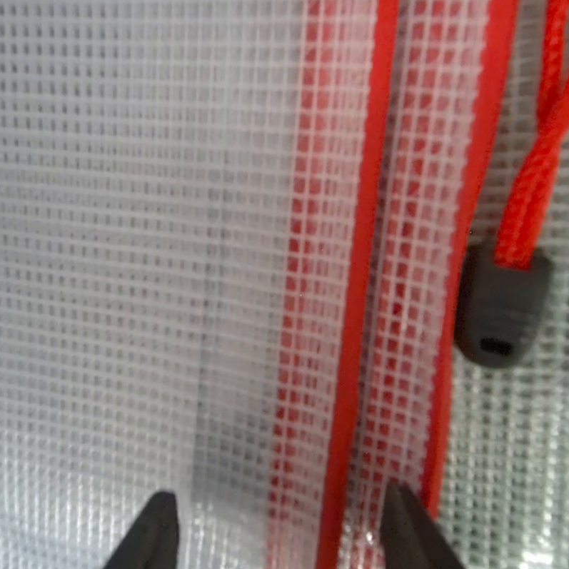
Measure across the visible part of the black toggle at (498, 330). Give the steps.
True size ≈ 1.7 cm
Edge pixels: (493, 369), (508, 268)
Size in pixels = √((508 - 493)² + (369 - 268)²) = 102 px
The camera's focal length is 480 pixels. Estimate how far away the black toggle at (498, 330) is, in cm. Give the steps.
Distance = focal length · true size / size in pixels = 480 · 1.7 / 102 = 8.0 cm
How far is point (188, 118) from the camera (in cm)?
9.3
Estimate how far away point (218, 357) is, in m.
0.100
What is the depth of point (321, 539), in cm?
9.9
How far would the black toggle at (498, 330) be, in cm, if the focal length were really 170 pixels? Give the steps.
Distance = focal length · true size / size in pixels = 170 · 1.7 / 102 = 2.8 cm
